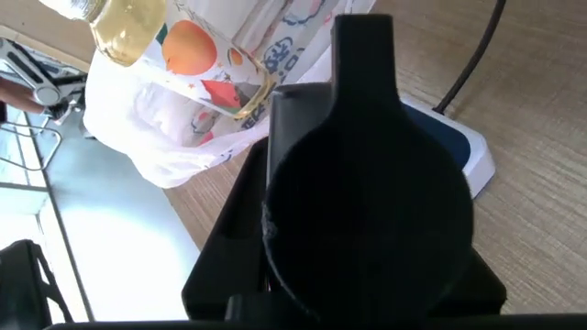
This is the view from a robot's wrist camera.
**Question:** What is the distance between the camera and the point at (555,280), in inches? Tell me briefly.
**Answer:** It's 6.3 inches away.

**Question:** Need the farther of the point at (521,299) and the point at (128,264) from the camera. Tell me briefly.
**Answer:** Probably the point at (128,264).

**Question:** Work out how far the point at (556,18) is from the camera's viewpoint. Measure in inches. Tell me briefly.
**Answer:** 7.4 inches.

